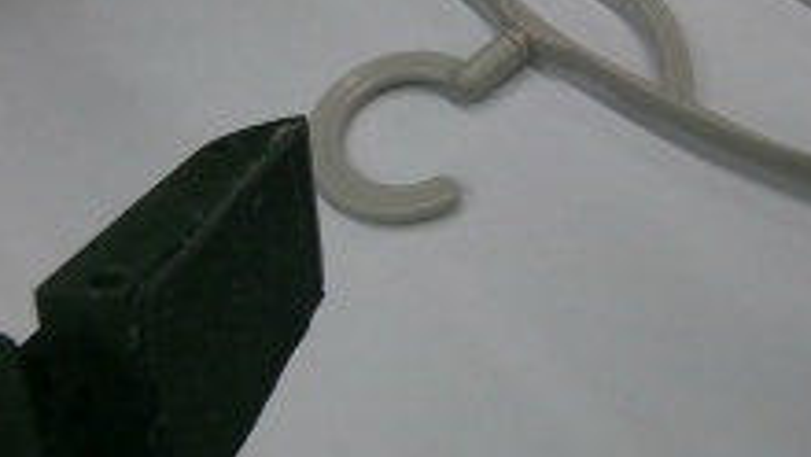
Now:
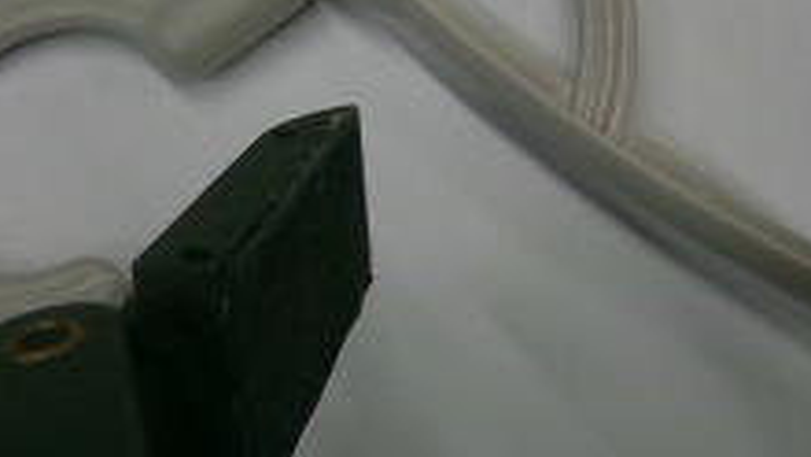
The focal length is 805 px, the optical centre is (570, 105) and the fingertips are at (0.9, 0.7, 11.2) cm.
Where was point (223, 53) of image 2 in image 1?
[487, 87]
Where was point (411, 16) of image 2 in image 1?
[579, 66]
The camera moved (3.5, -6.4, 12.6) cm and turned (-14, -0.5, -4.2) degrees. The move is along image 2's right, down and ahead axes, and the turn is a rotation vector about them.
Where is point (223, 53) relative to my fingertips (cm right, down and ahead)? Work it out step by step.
Same point in image 1: (487, 87)
Lens distortion: small
Without the rotation = (487, 87) rotated by (14, 0.5, 4.2) degrees = (500, -121)
Parallax in x = 500 − 223 = 277 px
Pixels from centre = 500 − 570 = -70 px
Depth = (focal length × move right − pixels from centre × move ahead) / parallax = (805 × 3.5 − (-70) × 12.6) / 277 = (2817.5 − (-882)) / 277 = 3699.5 / 277 = 13.4 cm
Right of the camera = (x − centre x) × depth / focal length = (223 − 570) × 13.4 / 805 = -5.8 cm
Down from the camera = (y − centre y) × depth / focal length = (53 − 105) × 13.4 / 805 = -0.9 cm
Offset = (right, down, depth) − fingertips = (-5.8, -0.9, 13.4) − (0.9, 0.7, 11.2) = (-6.7, -1.6, 2.2) cm
Between the fingers? no
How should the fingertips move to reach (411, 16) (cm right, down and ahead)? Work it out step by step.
Same point in image 1: (579, 66)
Lens distortion: small
Without the rotation = (579, 66) rotated by (14, 0.5, 4.2) degrees = (597, -136)
Parallax in x = 597 − 411 = 186 px
Pixels from centre = 597 − 570 = 27 px
Depth = (focal length × move right − pixels from centre × move ahead) / parallax = (805 × 3.5 − 27 × 12.6) / 186 = (2817.5 − 340.2) / 186 = 2477.3 / 186 = 13.3 cm
Right of the camera = (x − centre x) × depth / focal length = (411 − 570) × 13.3 / 805 = -2.6 cm
Down from the camera = (y − centre y) × depth / focal length = (16 − 105) × 13.3 / 805 = -1.5 cm
Offset = (right, down, depth) − fingertips = (-2.6, -1.5, 13.3) − (0.9, 0.7, 11.2) = (-3.5, -2.2, 2.1) cm
Between the fingers? no
